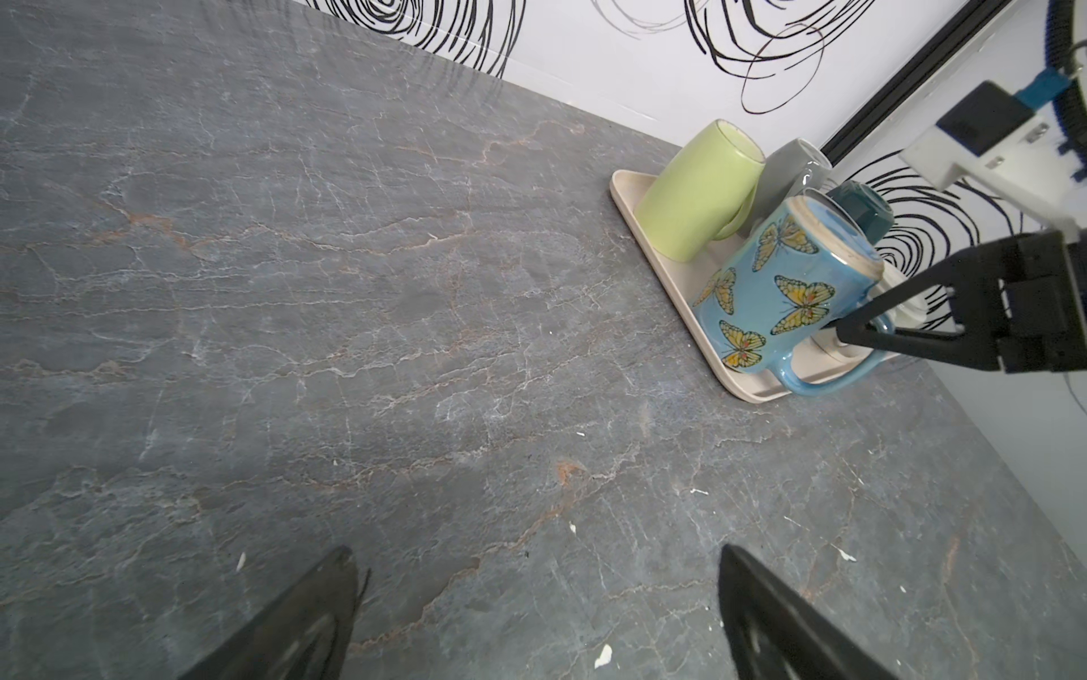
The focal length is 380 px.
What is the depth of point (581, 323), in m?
0.293
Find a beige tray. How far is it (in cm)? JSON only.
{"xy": [624, 188], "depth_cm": 41.8}
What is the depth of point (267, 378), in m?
0.183
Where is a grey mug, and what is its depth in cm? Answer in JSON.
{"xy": [787, 171], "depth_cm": 44.2}
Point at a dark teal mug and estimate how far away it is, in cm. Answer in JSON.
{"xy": [865, 206], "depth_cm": 39.8}
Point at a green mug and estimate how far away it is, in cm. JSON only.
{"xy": [694, 188], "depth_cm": 34.5}
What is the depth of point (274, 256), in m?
0.217
